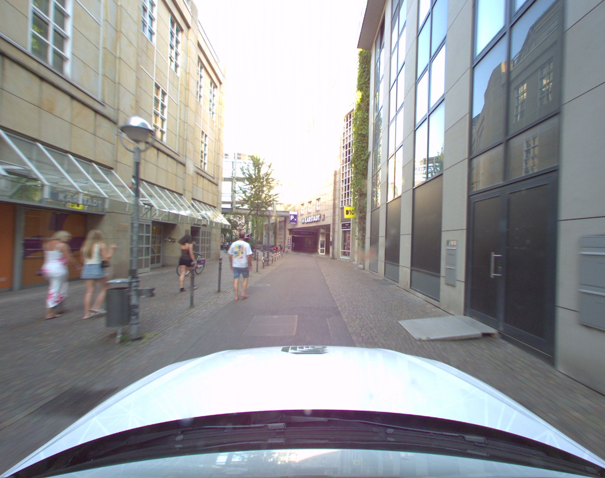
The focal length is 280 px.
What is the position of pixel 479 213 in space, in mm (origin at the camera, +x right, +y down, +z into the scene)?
(3138, -438, 4974)

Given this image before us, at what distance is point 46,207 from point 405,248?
10.4m

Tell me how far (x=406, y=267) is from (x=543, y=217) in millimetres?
5207

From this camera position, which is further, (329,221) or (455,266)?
(329,221)

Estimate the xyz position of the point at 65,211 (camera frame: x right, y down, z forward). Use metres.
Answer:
(-7.26, -0.83, 8.44)

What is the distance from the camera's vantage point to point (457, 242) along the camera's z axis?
223 inches

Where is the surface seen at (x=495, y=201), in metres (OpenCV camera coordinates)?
(3.18, -0.60, 4.64)

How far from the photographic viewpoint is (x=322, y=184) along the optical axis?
28.4 m

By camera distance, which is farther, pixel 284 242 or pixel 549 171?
pixel 284 242

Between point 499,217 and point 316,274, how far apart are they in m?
9.51

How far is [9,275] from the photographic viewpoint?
7234 mm

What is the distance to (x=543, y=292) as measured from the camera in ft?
11.6

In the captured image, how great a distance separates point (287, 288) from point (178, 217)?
883 cm

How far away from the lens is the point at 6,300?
631 centimetres

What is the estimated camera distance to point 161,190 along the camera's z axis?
13.0 meters

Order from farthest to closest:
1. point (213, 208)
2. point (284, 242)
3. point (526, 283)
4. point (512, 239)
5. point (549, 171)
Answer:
point (284, 242) → point (213, 208) → point (512, 239) → point (526, 283) → point (549, 171)

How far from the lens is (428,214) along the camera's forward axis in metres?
7.19

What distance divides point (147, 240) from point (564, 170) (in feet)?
44.5

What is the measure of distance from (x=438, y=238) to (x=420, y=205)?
145 cm

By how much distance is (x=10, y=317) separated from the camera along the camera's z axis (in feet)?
17.3

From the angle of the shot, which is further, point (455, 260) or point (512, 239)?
point (455, 260)

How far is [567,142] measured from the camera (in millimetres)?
3277

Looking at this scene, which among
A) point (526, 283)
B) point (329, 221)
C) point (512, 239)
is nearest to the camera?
point (526, 283)
